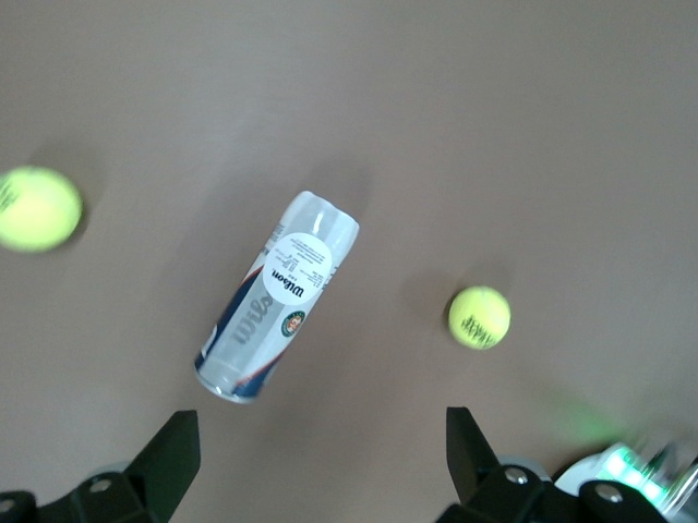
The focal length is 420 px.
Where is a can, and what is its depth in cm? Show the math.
Pixel: (313, 236)
Edges: (215, 394), (333, 204)
Size in pixels = sqrt((333 - 215)^2 + (394 - 204)^2) = 224 px
Actual size ≈ 21.3 cm
Depth = focal length * actual size / size in pixels = 420 * 21.3 / 224 = 39.9 cm
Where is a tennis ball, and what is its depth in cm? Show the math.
Pixel: (39, 201)
Edges: (40, 168), (40, 251)
Size in pixels = 251 - 168 = 83 px
Actual size ≈ 7.3 cm
Depth = focal length * actual size / size in pixels = 420 * 7.3 / 83 = 36.9 cm
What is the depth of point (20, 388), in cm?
42.3
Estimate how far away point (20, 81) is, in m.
0.378
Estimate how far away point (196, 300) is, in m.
0.449
